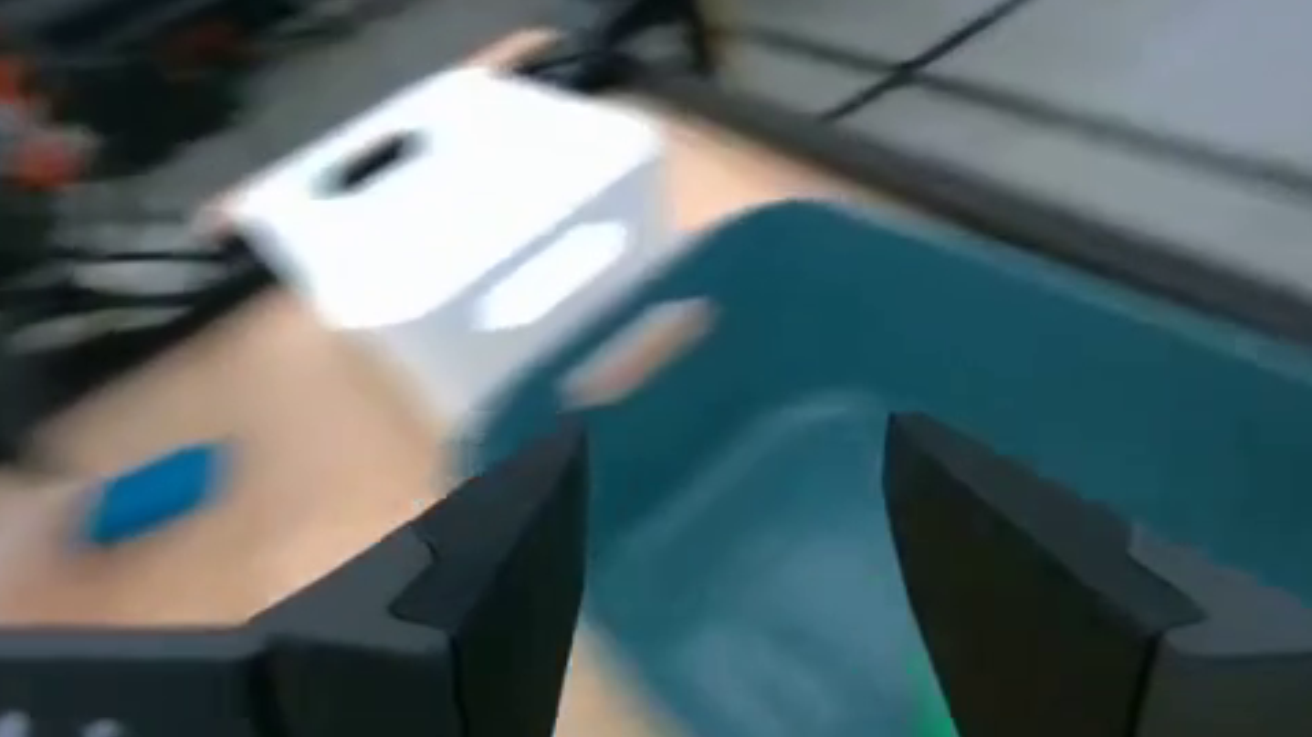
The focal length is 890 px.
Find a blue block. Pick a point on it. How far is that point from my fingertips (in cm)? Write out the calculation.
Where the fingertips would meet: pixel (734, 445), depth ≈ 10.9 cm
Blue block: pixel (154, 494), depth ≈ 38.8 cm
Ahead = object depth - fingertip depth = 38.8 - 10.9 = 27.9 cm
Right of the fingertips ≈ -22.8 cm
Down from the fingertips ≈ 7.0 cm
Total distance = √(ahead² + right² + down²) = √(27.9² + (-22.8)² + 7.0²) = 36.7 cm
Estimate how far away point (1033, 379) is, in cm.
24.2
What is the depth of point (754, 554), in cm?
27.9
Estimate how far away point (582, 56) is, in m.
0.563
